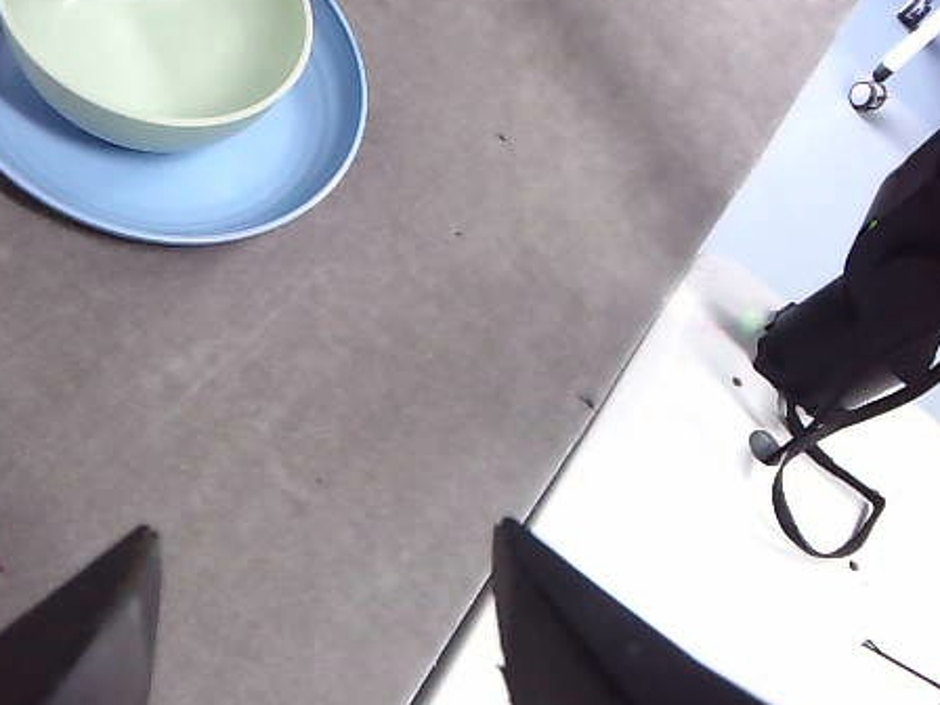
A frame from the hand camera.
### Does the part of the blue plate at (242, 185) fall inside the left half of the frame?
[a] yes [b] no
a

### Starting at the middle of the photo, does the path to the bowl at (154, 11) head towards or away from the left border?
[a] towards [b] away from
a

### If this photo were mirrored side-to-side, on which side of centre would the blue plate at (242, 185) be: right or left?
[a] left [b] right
b

